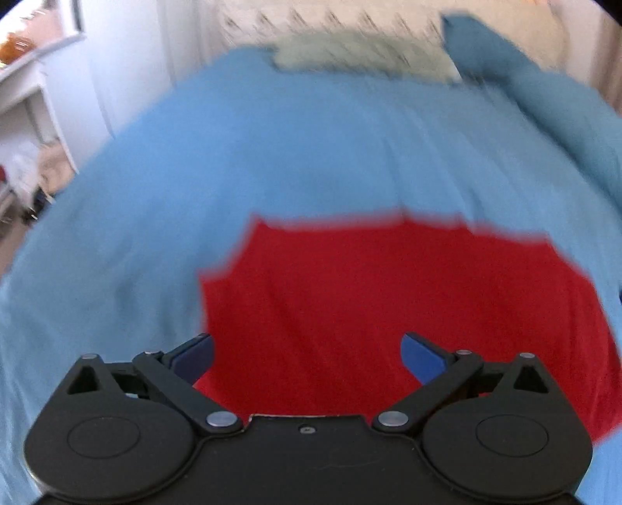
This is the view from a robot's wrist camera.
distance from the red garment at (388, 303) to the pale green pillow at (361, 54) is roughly 35.3 inches
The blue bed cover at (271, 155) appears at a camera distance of 14.9 inches.
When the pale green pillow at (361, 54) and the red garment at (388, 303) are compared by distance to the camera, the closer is the red garment.
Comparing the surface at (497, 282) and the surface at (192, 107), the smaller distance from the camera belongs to the surface at (497, 282).
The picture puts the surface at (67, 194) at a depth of 12.5 inches.
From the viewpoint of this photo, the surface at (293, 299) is 9.0 inches away.
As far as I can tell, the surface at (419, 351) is 4.5 inches from the camera.
